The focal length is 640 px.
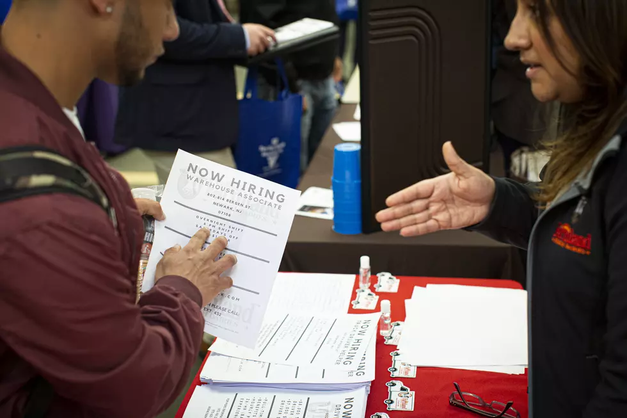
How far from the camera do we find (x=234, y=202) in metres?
1.05

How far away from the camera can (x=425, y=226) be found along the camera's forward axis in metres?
1.39

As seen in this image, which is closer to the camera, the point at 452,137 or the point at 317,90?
the point at 452,137

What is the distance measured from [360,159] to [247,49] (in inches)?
28.8

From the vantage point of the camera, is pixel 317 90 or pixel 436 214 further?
pixel 317 90

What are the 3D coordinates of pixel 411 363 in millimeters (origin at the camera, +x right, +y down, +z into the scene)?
(191, 302, 1247)

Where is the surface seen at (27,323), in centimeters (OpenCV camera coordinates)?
(-30, 12, 66)

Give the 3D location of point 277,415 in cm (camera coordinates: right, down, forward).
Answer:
(-6, 35, 109)

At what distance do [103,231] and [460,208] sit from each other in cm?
88

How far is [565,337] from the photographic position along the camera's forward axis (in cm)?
97

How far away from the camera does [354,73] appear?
4.89m

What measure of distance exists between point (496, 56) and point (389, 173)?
3.02 feet

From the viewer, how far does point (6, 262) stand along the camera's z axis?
2.08 ft

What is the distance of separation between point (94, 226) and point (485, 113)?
4.82 ft

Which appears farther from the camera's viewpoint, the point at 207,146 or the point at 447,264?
the point at 207,146

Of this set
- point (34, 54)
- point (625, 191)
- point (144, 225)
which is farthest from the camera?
point (144, 225)

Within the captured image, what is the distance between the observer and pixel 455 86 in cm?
185

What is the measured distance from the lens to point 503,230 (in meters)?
1.36

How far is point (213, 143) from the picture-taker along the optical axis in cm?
231

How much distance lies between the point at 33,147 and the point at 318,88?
10.3 ft

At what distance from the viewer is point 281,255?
104 centimetres

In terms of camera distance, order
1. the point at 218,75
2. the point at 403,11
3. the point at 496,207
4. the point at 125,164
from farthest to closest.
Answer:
1. the point at 125,164
2. the point at 218,75
3. the point at 403,11
4. the point at 496,207

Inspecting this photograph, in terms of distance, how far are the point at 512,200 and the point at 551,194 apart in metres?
0.19
